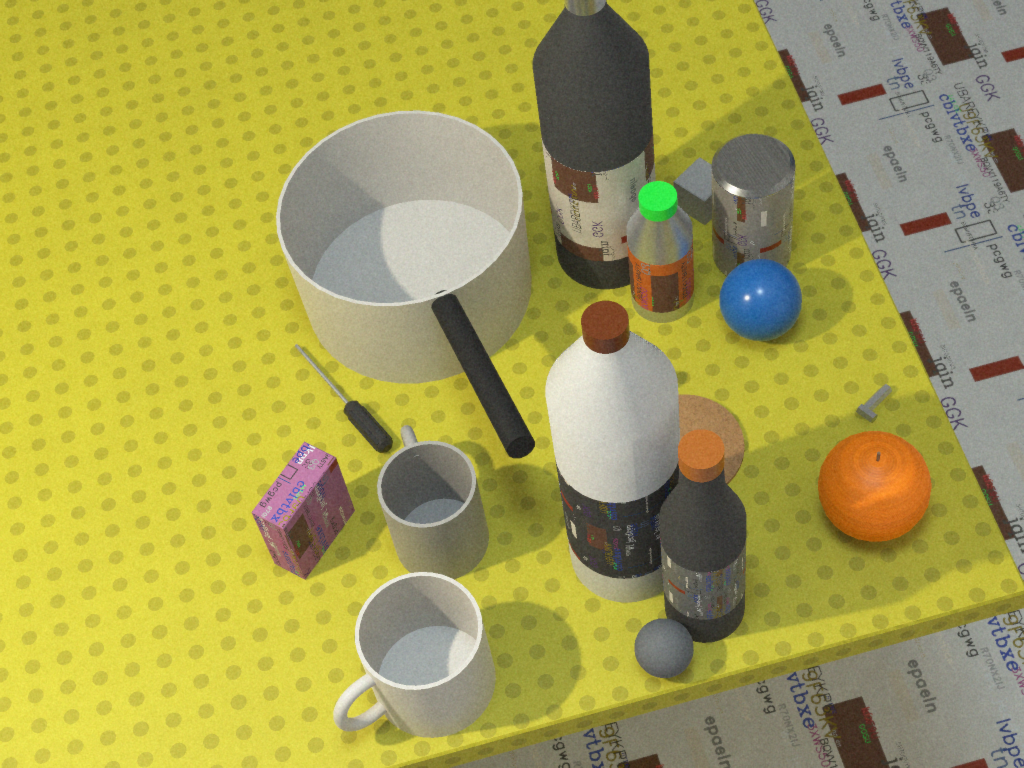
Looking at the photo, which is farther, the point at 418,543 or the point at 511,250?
the point at 511,250

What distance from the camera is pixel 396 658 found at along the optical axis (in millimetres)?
1354

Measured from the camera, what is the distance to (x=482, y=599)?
4.521ft

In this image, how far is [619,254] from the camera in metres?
1.486

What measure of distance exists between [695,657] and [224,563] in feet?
1.235

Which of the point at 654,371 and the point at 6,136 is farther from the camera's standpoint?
the point at 6,136

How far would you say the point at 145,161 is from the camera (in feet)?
5.431

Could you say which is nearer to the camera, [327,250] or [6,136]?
[327,250]

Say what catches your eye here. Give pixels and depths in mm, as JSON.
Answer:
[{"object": "ball", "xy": [664, 648], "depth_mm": 1296}, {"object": "screwdriver", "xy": [359, 416], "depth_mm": 1462}]

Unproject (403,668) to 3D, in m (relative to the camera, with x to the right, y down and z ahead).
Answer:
(-0.081, 0.213, 1.349)

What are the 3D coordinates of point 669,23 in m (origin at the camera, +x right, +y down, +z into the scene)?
(0.147, -0.337, 1.684)

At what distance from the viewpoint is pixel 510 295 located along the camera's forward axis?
4.813 feet

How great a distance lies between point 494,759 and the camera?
6.923ft

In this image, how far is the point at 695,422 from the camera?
56.70 inches

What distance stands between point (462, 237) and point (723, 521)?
0.456m

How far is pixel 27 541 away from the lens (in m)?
1.447

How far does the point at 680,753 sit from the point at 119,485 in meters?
0.881

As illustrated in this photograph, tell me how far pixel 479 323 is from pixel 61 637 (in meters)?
0.409
